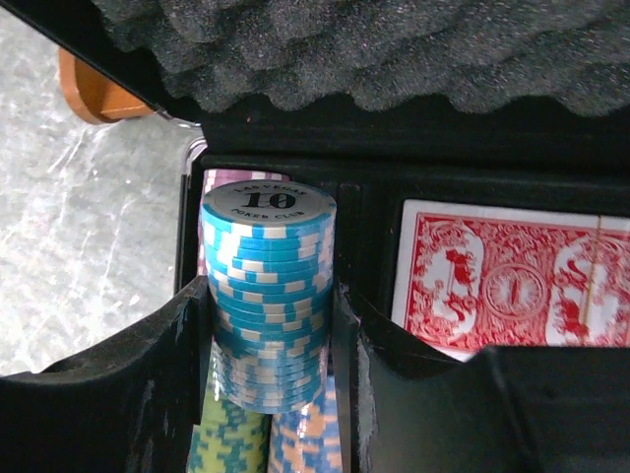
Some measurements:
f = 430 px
Of the point at column 585, row 381 and the point at column 65, row 21, the camera is closer to the point at column 585, row 381.
The range from the camera to the point at column 18, row 147 is 0.279m.
For the point at column 84, row 289 versus the point at column 229, row 88, closer to the camera is the point at column 229, row 88.
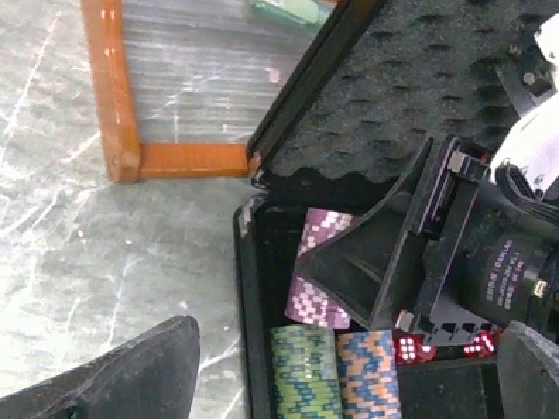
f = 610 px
Of the point at column 470, row 201 and the point at column 199, row 178, the camera is closer to the point at column 470, row 201.
The range from the camera to the point at column 473, row 385 is 0.443m.
For the point at column 263, row 64 versus the point at column 78, row 251, closer to the camera is the point at column 78, row 251.
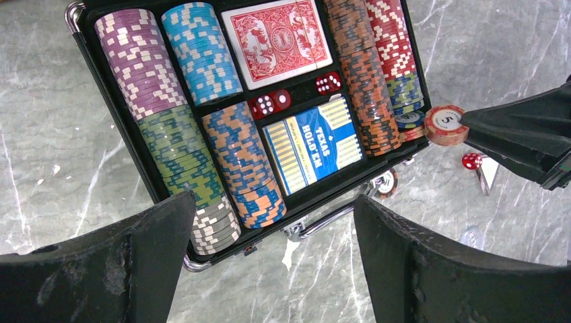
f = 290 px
Of the point at column 30, row 62 and the point at column 503, row 173, the camera is closer to the point at column 30, row 62.
The range from the camera to the point at column 475, row 123 is 0.268m.
For the point at column 427, row 202 versus the point at column 191, row 291, closer to the camera is the point at column 191, row 291.
